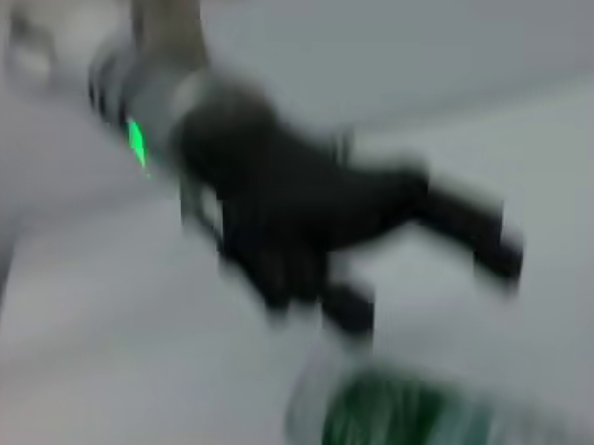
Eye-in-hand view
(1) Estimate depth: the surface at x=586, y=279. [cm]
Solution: 58
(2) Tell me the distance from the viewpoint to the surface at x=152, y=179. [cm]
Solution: 88
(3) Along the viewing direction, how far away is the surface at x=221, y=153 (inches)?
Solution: 17
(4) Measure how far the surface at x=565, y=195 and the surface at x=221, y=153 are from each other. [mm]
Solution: 344
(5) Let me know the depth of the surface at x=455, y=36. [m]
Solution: 0.87
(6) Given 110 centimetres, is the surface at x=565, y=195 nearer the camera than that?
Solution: yes
